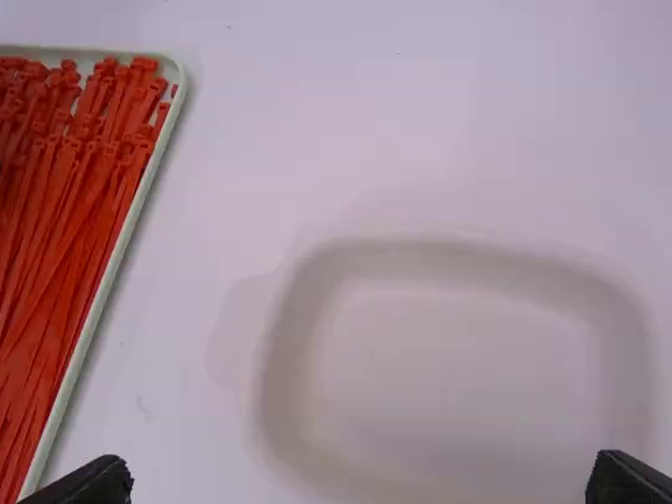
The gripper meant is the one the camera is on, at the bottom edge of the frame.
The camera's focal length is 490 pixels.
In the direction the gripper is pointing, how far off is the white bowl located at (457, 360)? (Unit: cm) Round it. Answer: about 15 cm
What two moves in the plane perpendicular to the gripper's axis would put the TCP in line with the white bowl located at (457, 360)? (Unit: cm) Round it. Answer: right by 5 cm, then down by 7 cm
